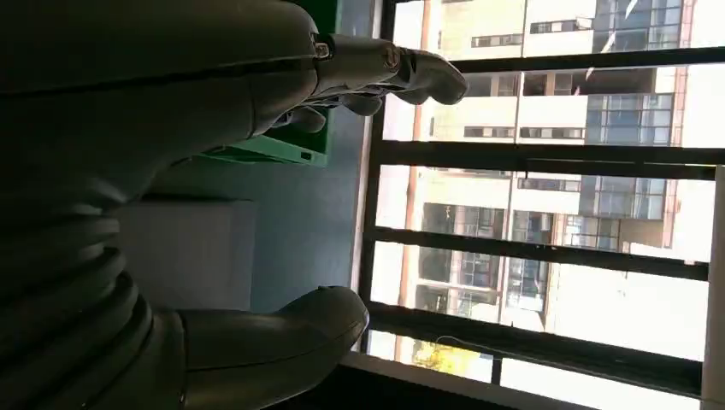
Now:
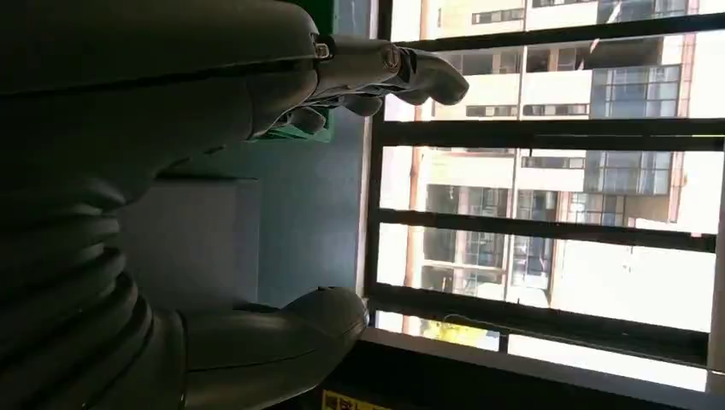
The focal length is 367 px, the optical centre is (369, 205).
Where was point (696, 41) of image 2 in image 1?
[688, 71]
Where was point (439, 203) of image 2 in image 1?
[435, 222]
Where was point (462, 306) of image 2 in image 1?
[456, 327]
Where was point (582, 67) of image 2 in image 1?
[578, 92]
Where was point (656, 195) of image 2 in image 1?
[650, 220]
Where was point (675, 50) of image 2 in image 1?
[668, 80]
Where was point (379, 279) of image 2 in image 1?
[372, 298]
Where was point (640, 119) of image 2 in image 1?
[634, 145]
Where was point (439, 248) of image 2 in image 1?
[435, 267]
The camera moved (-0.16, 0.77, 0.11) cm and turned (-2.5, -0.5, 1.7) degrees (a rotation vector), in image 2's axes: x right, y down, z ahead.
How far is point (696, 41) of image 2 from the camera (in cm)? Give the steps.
In image 1: (688, 71)
Lens distortion: small
With the camera's turn undone = (688, 71) rotated by (2.5, 0.5, -1.7) degrees = (695, 42)
Parallax in x = 695 - 696 = -1 px, too small to triangulate
Estimated depth ~ 161.4 cm
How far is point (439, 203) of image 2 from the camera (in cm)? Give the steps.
In image 1: (435, 222)
Lens distortion: small
With the camera's turn undone = (435, 222) rotated by (2.5, 0.5, -1.7) degrees = (438, 204)
Parallax in x = 438 - 439 = -1 px, too small to triangulate
Estimated depth ~ 203.7 cm
